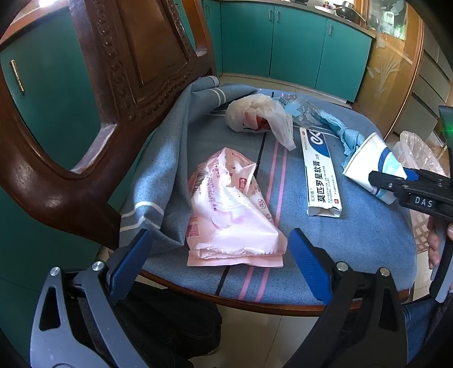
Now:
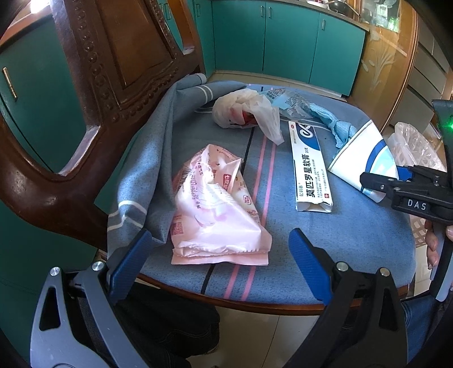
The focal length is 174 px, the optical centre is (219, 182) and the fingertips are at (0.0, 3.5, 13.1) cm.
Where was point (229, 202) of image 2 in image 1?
[248, 205]
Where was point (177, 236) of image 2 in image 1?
[192, 238]
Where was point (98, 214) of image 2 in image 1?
[111, 214]
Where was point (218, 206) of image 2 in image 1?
[236, 209]
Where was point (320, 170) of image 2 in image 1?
[330, 176]
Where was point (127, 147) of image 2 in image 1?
[142, 147]
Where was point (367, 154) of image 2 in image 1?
[376, 161]
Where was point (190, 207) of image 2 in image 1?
[207, 210]
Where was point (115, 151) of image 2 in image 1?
[130, 151]
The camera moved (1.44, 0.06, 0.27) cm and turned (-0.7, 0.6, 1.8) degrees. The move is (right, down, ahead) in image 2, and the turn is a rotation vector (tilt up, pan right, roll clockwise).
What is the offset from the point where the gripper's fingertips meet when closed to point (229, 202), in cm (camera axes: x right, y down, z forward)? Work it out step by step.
Same point in image 1: (248, 205)
Lens distortion: small
Without the rotation = (248, 205) rotated by (0.7, -0.6, -1.8) degrees = (247, 202)
Disparity in x = 247 − 229 = 18 px
Pixels from centre = 247 − 219 = 28 px
Depth = (focal length × move right − pixels from centre × move ahead) ÷ disparity = (174 × 1.44 − 28 × 0.27) ÷ 18 = (250.56 − 7.56) ÷ 18 = 243 ÷ 18 = 13.5 cm
Right of the camera = (x − centre x) × depth ÷ focal length = (229 − 219) × 13.5 ÷ 174 = 0.8 cm
Down from the camera = (y − centre y) × depth ÷ focal length = (202 − 182) × 13.5 ÷ 174 = 1.6 cm
From the fingertips = (right, down, depth) − fingertips = (0.8, 1.6, 13.5) − (0.0, 3.5, 13.1) = (0.8, -1.9, 0.4) cm
Between the fingers? maybe
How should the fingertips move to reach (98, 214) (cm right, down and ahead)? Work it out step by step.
Same point in image 1: (111, 214)
Lens distortion: too large to triangulate
Depth ≈ 13.3 cm
Right of the camera ≈ -11.4 cm
Down from the camera ≈ 3.0 cm
From the fingertips = (right, down, depth) − fingertips = (-11.4, 3.0, 13.3) − (0.0, 3.5, 13.1) = (-11.4, -0.5, 0.2) cm
Between the fingers? no
